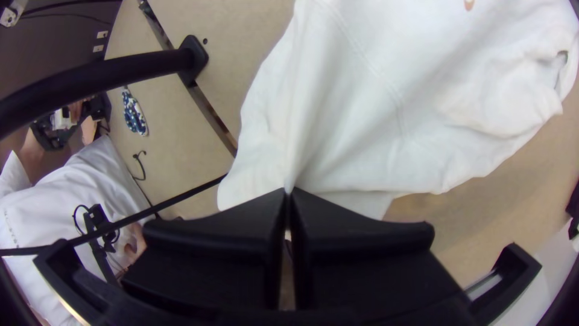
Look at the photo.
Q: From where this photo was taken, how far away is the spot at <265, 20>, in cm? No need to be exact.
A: 17 cm.
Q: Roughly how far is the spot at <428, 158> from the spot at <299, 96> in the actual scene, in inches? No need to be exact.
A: ~5 in
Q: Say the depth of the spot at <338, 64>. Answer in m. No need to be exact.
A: About 0.12 m from the camera.
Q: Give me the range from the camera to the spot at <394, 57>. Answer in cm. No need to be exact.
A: The camera is 12 cm from the spot at <394, 57>.
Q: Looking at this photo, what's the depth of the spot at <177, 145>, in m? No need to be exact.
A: Maybe 0.29 m.
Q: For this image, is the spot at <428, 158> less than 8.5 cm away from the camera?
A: no
